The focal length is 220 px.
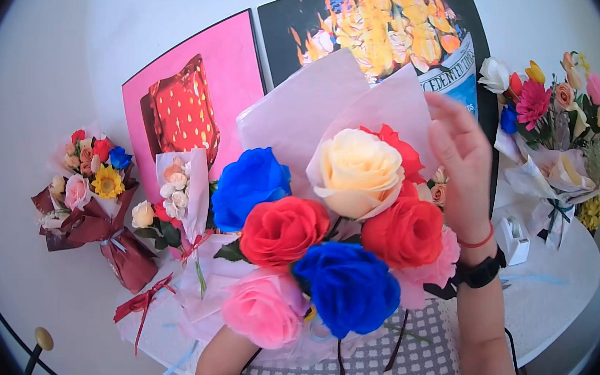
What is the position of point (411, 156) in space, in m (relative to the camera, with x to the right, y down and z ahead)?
(0.086, -0.024, 0.156)

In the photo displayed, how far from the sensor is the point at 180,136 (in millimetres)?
450

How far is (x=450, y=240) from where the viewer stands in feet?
0.434

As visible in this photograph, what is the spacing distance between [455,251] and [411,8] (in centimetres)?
41.0

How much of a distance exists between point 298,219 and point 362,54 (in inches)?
13.25

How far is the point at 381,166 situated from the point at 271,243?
8.2 cm

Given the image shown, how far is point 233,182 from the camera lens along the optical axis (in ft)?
0.487

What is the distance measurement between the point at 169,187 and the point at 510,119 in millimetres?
691

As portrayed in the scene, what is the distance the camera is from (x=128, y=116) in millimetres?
454

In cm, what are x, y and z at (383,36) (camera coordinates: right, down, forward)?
(14.8, -26.6, 30.6)

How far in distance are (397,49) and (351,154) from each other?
32.0 cm

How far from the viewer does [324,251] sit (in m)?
0.115

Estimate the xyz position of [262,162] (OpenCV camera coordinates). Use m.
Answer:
(-0.025, -0.016, 0.147)

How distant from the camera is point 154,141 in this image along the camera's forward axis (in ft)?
1.526

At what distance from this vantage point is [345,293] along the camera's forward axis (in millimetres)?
106

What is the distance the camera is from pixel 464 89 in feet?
1.006

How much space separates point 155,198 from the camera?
0.504m
